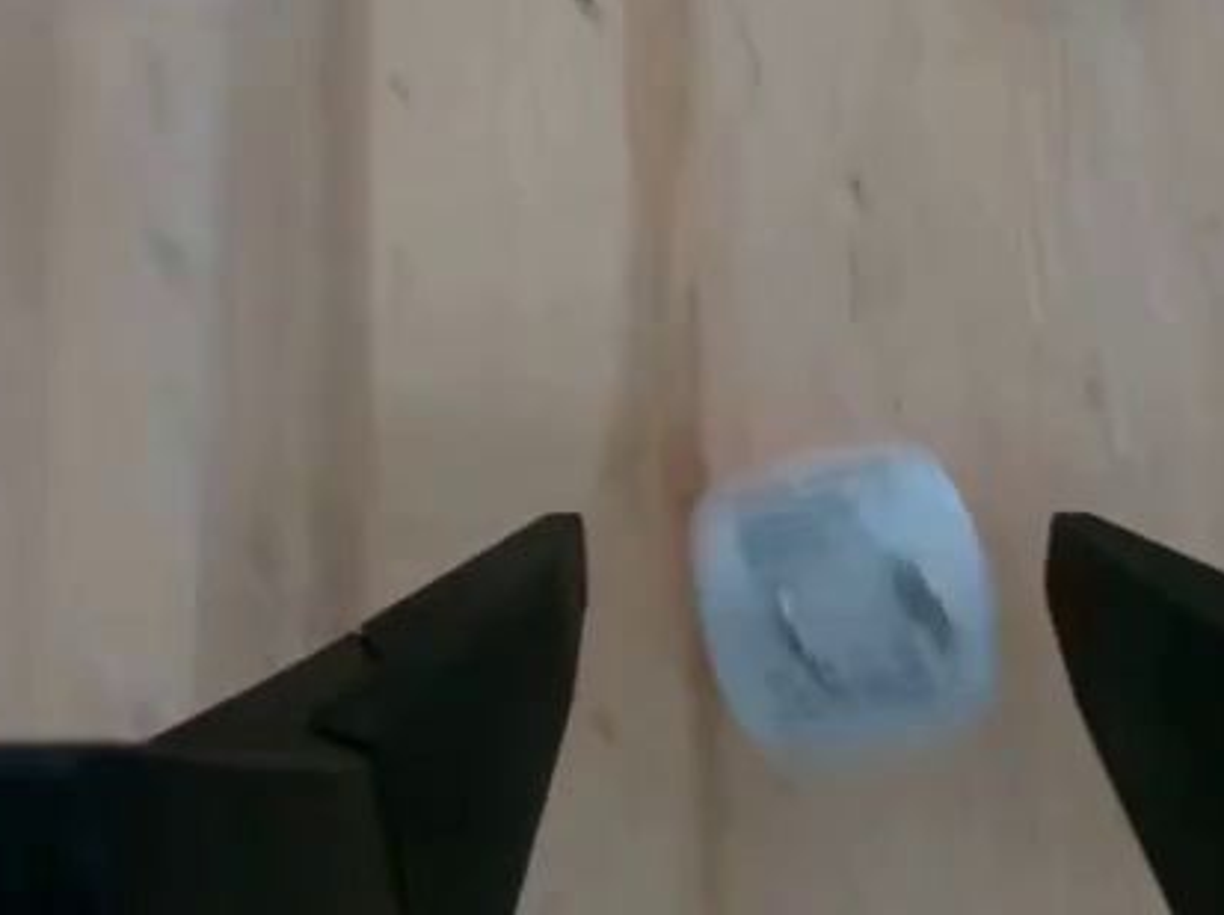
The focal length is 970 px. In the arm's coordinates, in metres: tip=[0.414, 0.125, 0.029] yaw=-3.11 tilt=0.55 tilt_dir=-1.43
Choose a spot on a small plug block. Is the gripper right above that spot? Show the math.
Small plug block: pixel (840, 587)
Spot straight below the gripper: (815, 550)
Error right in the image ≈ 0.003 m
Error up in the image ≈ -0.004 m
Image right, in the arm's axes = (cos(yaw), sin(yaw)) = (cos(-3.11), sin(-3.11)) = (-1.000, -0.032)
Image up, in the arm's axes = (-sin(yaw), cos(yaw)) = (0.032, -1.000)
Move = error right × image right + error up × image up = 0.003 × (-1.000, -0.032) + (-0.004) × (0.032, -1.000) = (-0.003, 0.004) m
Target = tip + move = (0.414, 0.125) + (-0.003, 0.004) = (0.411, 0.129) m
Distance to move = √((-0.003)² + 0.004²) = 0.005 m
Lined up (within 0.02 m)? 0.005 < 0.02, so yes
